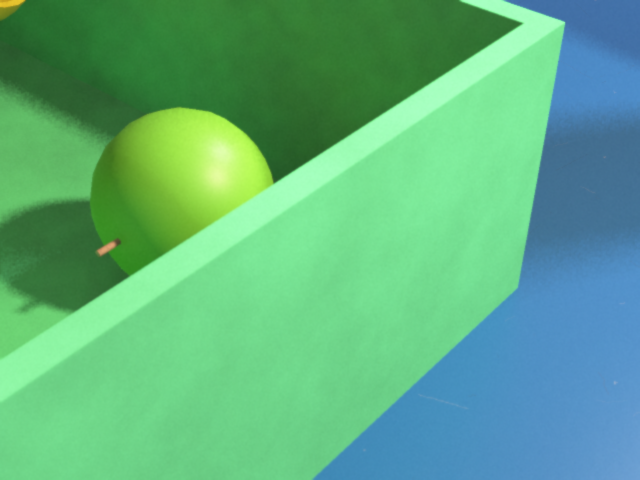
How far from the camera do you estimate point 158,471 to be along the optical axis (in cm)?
27.9

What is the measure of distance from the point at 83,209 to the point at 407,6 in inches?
6.82

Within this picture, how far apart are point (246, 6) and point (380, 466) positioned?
0.670ft

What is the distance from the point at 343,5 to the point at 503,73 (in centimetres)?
9.5

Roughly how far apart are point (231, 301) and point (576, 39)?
0.407 metres

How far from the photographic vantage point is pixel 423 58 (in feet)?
1.313

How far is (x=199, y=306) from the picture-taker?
0.262m

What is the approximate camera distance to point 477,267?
0.395 meters

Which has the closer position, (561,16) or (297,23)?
(297,23)

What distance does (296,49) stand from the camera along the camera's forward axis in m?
0.443

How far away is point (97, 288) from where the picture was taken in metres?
0.428

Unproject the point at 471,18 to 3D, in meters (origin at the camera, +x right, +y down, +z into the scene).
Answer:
(0.054, -0.079, 0.377)

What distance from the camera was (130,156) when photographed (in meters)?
0.385

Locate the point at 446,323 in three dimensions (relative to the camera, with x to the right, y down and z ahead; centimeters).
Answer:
(4.7, 3.1, 39.3)

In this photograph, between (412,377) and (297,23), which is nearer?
(412,377)

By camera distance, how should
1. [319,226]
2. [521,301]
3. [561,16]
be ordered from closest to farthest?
[319,226]
[521,301]
[561,16]

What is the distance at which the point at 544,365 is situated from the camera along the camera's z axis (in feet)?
1.321

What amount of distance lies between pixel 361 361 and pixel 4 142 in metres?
0.248

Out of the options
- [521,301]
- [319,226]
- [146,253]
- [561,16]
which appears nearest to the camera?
[319,226]

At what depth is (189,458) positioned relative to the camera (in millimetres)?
288

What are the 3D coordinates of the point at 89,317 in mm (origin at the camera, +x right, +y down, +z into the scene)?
(-52, 18, 240)

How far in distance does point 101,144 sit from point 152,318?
0.279 metres

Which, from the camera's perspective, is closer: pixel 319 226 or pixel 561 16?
pixel 319 226
